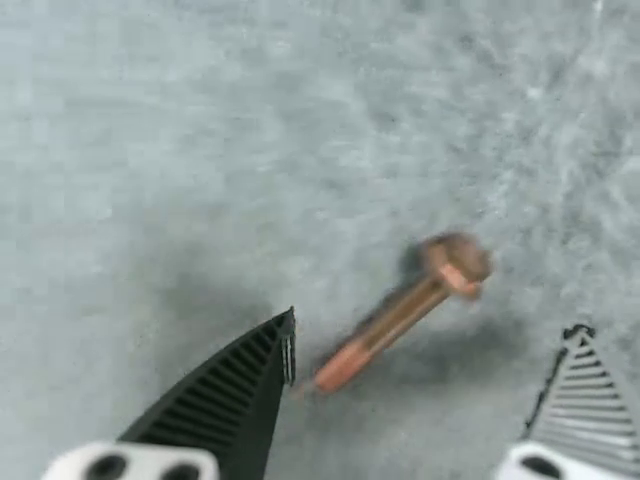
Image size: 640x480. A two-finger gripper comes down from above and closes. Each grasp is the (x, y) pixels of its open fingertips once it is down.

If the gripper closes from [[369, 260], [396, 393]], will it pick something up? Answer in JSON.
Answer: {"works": false, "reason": "slips"}

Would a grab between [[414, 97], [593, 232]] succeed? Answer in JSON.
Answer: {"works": false, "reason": "misses"}

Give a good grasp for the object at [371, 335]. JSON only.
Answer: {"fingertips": [[354, 288], [432, 355]]}

